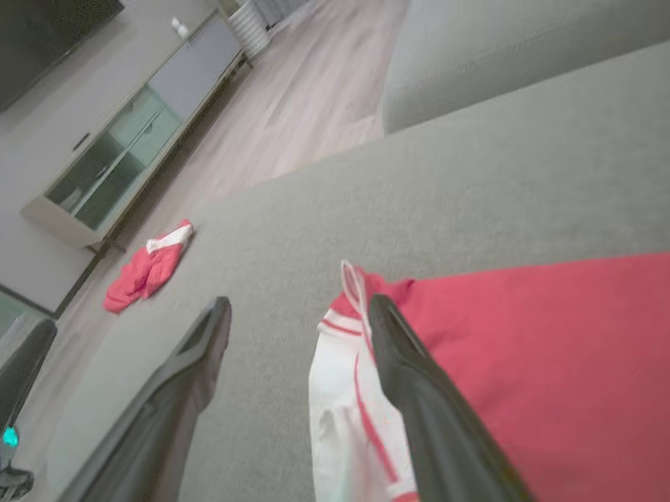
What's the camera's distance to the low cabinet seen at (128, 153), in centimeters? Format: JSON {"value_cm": 198.2}
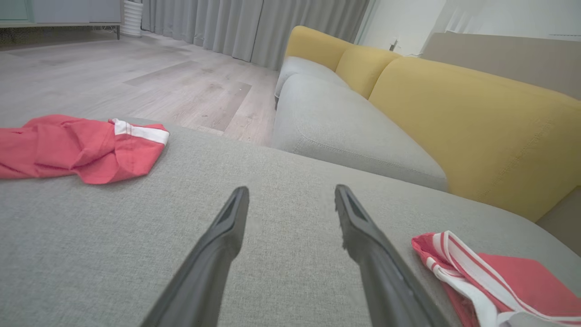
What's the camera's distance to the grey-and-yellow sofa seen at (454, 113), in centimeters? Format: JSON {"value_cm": 82.5}
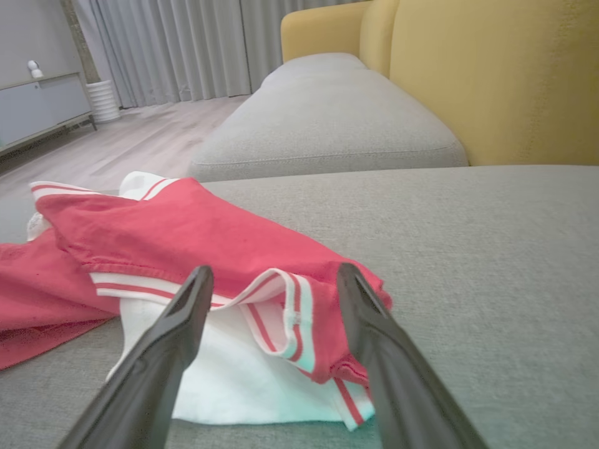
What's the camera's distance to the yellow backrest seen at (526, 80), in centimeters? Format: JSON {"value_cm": 48.8}
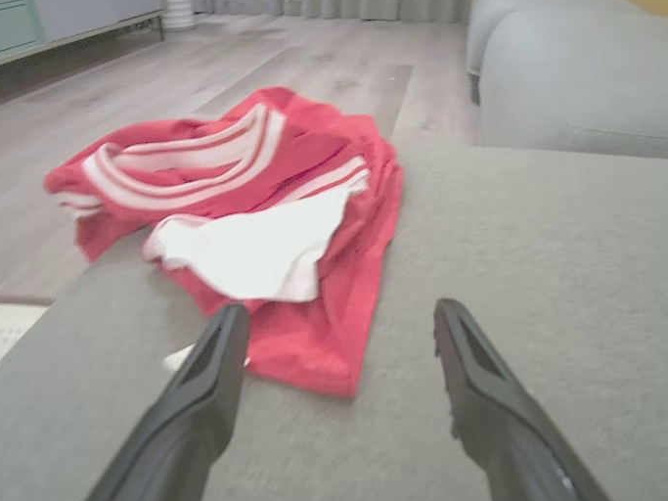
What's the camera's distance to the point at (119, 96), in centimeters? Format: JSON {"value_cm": 194.5}
